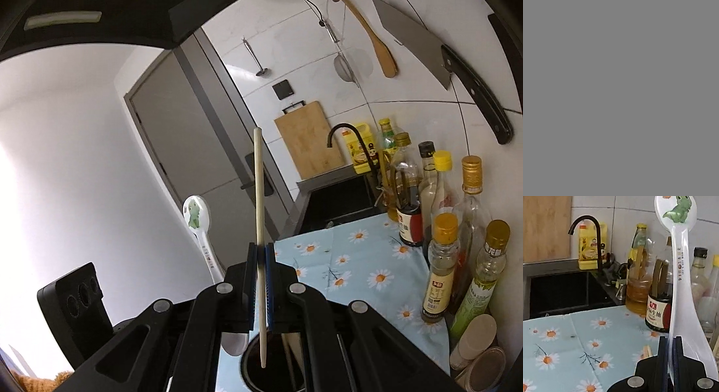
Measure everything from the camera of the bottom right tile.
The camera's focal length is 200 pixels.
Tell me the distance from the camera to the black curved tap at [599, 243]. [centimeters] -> roughly 93.3 cm
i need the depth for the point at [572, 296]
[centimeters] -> roughly 104.8 cm
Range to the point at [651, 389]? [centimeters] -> roughly 7.8 cm
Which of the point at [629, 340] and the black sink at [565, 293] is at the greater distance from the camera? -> the black sink at [565, 293]
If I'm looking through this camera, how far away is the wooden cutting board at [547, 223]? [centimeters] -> roughly 92.5 cm
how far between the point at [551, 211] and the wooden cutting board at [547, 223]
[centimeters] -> roughly 6.1 cm
